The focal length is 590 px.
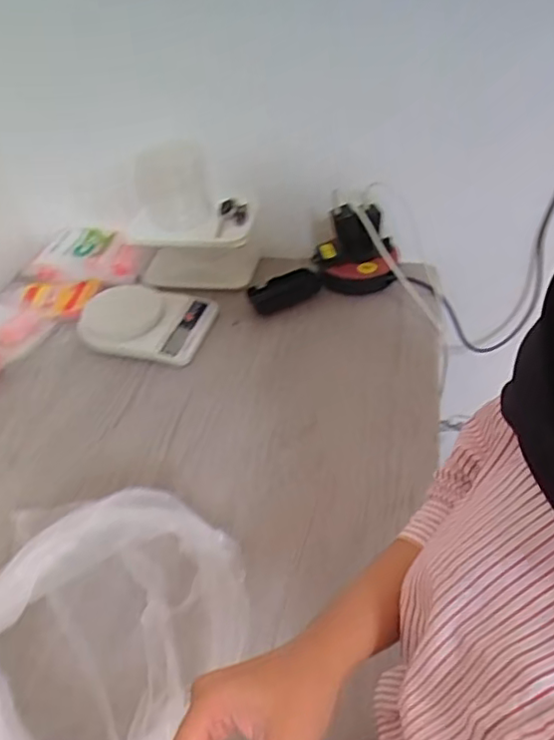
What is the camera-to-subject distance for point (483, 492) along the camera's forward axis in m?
0.345

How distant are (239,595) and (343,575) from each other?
0.115m

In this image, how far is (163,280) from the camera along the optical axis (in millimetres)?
939

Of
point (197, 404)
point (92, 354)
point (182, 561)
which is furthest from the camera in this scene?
point (92, 354)

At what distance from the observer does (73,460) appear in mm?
681

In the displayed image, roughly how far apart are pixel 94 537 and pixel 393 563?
0.226 meters

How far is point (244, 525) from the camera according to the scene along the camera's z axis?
59.2cm

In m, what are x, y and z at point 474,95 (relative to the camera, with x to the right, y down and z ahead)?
(0.251, -0.348, 0.753)

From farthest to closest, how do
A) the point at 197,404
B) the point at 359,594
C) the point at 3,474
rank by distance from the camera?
the point at 197,404 > the point at 3,474 > the point at 359,594

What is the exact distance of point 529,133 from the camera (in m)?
0.826

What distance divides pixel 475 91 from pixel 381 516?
1.775 feet

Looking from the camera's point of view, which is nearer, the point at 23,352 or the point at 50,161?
the point at 50,161

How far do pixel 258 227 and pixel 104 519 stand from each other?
51.4cm

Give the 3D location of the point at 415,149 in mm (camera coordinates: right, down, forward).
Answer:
(181, -289, 778)

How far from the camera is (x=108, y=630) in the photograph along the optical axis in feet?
1.713

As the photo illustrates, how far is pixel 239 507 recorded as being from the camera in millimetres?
610

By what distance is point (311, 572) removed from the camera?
1.856 ft

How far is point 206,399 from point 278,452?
0.125 m

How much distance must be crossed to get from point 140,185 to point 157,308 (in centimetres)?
18.2

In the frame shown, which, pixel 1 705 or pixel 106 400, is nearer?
pixel 1 705

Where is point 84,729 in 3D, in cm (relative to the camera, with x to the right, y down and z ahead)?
(-15.3, 28.5, 47.0)

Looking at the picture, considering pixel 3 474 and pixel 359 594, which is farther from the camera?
pixel 3 474

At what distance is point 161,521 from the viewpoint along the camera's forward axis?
0.490 m
